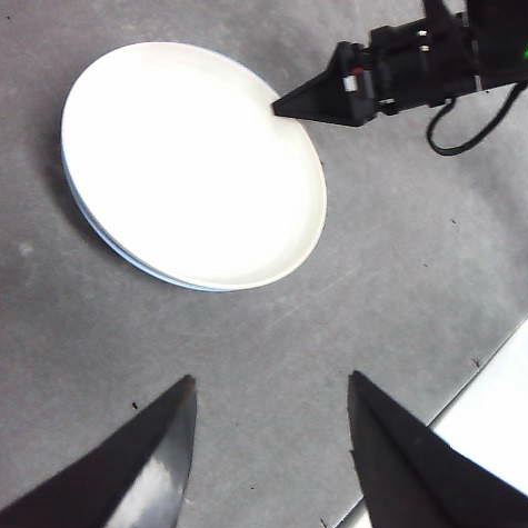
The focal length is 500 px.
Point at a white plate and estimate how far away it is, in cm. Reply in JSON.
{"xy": [200, 183], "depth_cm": 40.9}
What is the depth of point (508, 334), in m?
0.523
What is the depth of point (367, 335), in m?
0.451
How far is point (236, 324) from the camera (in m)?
0.401
